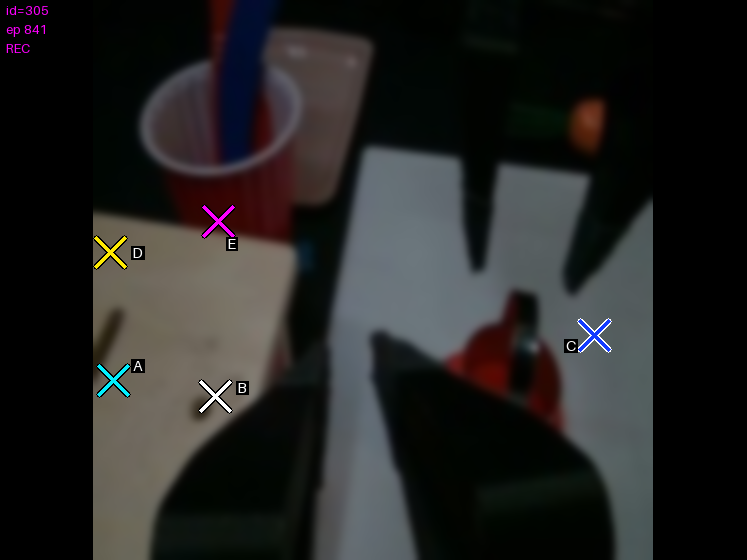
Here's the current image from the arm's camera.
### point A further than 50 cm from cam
No

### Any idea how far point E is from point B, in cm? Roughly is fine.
About 11 cm, straight-line.

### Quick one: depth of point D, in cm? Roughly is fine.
The depth is 24 cm.

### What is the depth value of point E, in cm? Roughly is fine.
That's 29 cm.

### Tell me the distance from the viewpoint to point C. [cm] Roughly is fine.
It's roughly 34 cm from the lens.

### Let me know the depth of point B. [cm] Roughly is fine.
It's about 20 cm away.

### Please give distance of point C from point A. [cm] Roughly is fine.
About 29 cm.

